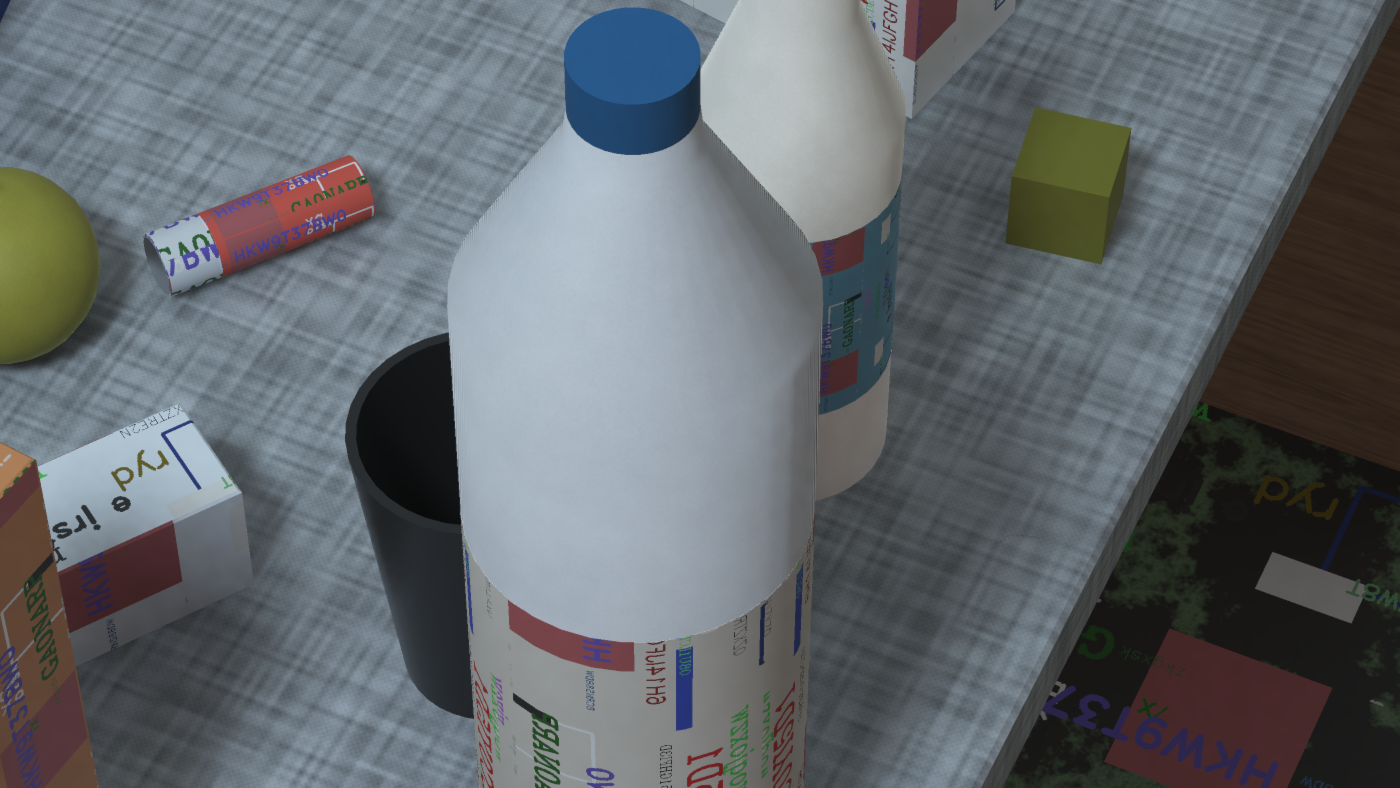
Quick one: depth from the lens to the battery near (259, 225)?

4.1 ft

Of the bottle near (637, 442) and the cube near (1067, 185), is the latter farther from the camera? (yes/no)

yes

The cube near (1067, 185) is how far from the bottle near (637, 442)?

1.2 ft

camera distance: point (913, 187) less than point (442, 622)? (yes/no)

no

